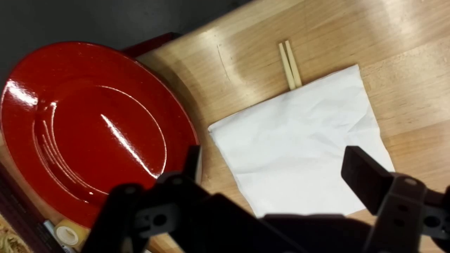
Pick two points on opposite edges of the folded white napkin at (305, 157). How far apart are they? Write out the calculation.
Actual span ≈ 16.8 cm
Opposite edges: (237, 186), (379, 128)
Span in the image = √((379 - 237)² + (186 - 128)²) = 153 px
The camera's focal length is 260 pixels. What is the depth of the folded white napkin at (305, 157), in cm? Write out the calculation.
Distance = focal length × actual span / span in the image = 260 × 16.8 / 153 = 28.5 cm
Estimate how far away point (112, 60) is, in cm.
28.0
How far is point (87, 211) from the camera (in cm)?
38.2
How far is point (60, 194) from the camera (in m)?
0.380
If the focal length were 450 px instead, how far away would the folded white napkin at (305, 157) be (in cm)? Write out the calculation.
Distance = focal length × actual span / span in the image = 450 × 16.8 / 153 = 49.4 cm
